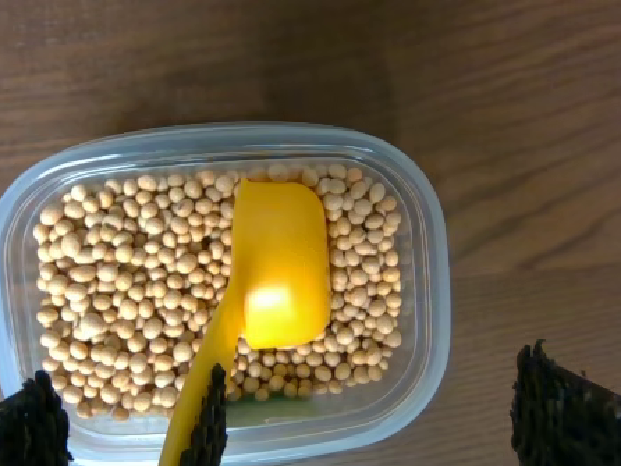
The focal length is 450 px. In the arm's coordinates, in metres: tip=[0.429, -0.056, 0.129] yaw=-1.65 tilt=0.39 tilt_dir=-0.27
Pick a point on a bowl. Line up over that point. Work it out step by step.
Bowl: pixel (281, 430)
Going straight down, the gripper lands at: (263, 339)
Error right in the image ~ 0.008 m
Error up in the image ~ -0.037 m
Image right, in the arm's axes = (cos(yaw), sin(yaw)) = (cos(-1.65), sin(-1.65)) = (-0.079, -0.997)
Image up, in the arm's axes = (-sin(yaw), cos(yaw)) = (0.997, -0.079)
Move = error right * image right + error up * image up = 0.008 * (-0.079, -0.997) + (-0.037) * (0.997, -0.079) = (-0.038, -0.005) m
Goal = tip + move = (0.429, -0.056) + (-0.038, -0.005) = (0.391, -0.061) m
Length of the move = sqrt((-0.038)**2 + (-0.005)**2) = 0.038 m
Already lined up (within 0.02 m)? 0.038 >= 0.02, so no
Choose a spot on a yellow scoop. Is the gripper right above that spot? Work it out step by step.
Yellow scoop: pixel (272, 310)
Going straight down, the gripper lands at: (263, 339)
Error right in the image ~ 0.003 m
Error up in the image ~ 0.010 m
Image right, in the arm's axes = (cos(yaw), sin(yaw)) = (cos(-1.65), sin(-1.65)) = (-0.079, -0.997)
Image up, in the arm's axes = (-sin(yaw), cos(yaw)) = (0.997, -0.079)
Move = error right * image right + error up * image up = 0.003 * (-0.079, -0.997) + 0.010 * (0.997, -0.079) = (0.010, -0.004) m
Goal = tip + move = (0.429, -0.056) + (0.010, -0.004) = (0.439, -0.060) m
Length of the move = sqrt(0.010**2 + (-0.004)**2) = 0.011 m
Lined up (within 0.02 m)? 0.011 < 0.02, so yes
